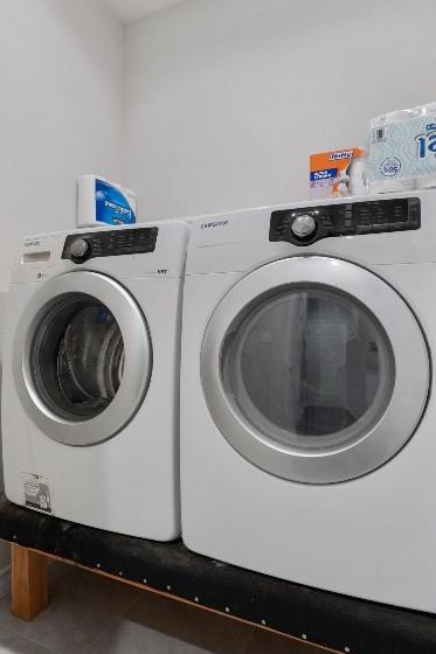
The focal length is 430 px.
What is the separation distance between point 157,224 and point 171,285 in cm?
18

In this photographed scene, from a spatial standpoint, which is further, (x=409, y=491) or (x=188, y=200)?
(x=188, y=200)

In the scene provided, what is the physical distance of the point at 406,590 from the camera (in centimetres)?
86

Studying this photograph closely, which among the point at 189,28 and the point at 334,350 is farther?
the point at 189,28

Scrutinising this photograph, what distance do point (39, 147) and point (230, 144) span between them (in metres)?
0.80

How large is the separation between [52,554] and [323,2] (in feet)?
7.19

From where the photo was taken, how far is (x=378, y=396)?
93 cm

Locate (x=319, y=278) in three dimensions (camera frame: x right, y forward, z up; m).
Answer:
(0.22, 0.93, 0.10)

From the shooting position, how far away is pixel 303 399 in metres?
1.01

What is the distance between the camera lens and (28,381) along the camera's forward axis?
125cm

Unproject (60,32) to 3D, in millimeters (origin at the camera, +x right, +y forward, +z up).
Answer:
(-644, 1697, 1203)

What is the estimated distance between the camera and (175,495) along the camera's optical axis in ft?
3.57

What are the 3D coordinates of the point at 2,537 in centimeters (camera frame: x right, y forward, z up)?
(-64, 127, -62)

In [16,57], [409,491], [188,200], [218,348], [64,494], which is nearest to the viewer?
[409,491]

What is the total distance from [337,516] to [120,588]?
0.96 meters

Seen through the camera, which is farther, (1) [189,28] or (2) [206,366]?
(1) [189,28]

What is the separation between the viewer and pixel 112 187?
5.38ft

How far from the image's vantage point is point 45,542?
120 cm

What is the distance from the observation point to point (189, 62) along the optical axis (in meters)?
1.97

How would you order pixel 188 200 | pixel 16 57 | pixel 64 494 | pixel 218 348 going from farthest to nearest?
pixel 188 200 → pixel 16 57 → pixel 64 494 → pixel 218 348

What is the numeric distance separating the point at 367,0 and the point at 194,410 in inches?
67.1

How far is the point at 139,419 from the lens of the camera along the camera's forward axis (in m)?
1.10

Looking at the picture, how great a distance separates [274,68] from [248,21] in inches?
10.2
